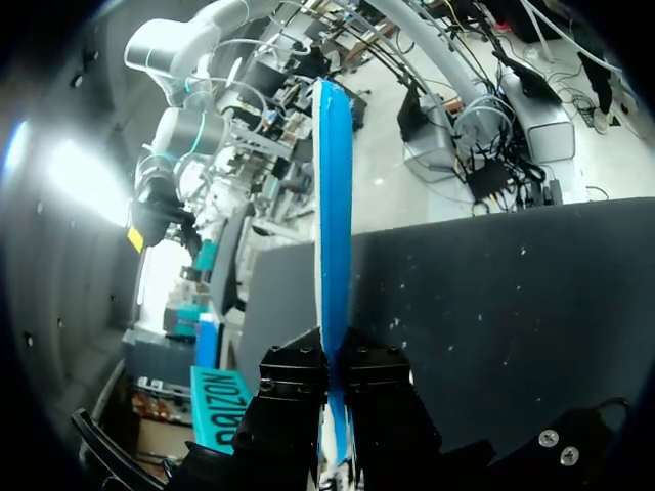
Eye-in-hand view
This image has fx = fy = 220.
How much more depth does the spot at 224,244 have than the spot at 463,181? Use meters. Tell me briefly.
Looks like 0.845 metres.
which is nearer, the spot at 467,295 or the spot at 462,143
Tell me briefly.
The spot at 467,295, I think.
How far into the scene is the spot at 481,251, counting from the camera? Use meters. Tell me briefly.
Estimated at 0.155 metres.
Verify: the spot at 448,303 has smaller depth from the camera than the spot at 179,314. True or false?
True
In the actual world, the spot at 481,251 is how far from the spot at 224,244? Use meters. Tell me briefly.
Approximately 1.790 metres.
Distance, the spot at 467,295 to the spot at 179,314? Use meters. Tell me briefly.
Roughly 1.985 metres in a straight line.
